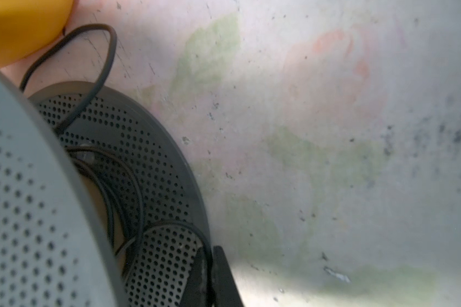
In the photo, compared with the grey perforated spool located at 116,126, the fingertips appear lower.
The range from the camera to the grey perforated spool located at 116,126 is 116mm.
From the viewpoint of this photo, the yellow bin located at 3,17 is 94mm away.
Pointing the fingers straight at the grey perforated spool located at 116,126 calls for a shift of 56mm left and 48mm up.
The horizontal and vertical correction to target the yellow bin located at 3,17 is 102mm left and 102mm up.
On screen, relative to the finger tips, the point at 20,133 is higher.
